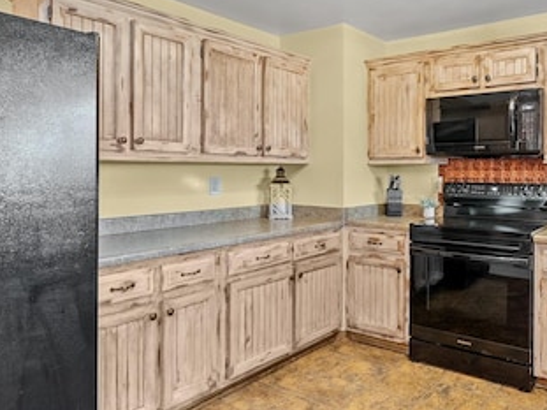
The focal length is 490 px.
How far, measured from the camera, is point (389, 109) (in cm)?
367

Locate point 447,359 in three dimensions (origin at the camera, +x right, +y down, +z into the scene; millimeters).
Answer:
(1129, 985, 3093)

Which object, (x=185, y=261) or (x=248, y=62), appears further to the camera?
(x=248, y=62)

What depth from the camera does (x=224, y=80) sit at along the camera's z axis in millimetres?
3128

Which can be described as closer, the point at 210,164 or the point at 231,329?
the point at 231,329

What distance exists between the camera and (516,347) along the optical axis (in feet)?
9.17

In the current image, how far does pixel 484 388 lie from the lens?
2.83 metres

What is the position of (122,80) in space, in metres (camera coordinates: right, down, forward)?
(-0.78, -0.66, 2.61)

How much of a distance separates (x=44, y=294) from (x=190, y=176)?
166 cm

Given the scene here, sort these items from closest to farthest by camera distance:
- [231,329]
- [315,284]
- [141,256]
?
1. [141,256]
2. [231,329]
3. [315,284]

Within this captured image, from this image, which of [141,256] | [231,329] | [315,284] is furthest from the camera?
[315,284]

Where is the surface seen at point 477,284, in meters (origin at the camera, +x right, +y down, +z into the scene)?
(1.27, 0.48, 2.92)

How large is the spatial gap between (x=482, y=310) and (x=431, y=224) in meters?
0.63

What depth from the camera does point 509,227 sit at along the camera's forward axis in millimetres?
2944

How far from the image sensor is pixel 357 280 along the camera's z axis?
3532 mm

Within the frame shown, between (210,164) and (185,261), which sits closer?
(185,261)

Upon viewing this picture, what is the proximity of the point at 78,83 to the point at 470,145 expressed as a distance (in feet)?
8.23

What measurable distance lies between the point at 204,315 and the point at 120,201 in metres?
0.90

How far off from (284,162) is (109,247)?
1474 millimetres

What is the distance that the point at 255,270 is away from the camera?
9.73ft

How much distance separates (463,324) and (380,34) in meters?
2.33

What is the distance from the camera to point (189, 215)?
3.41 meters

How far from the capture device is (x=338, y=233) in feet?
11.7
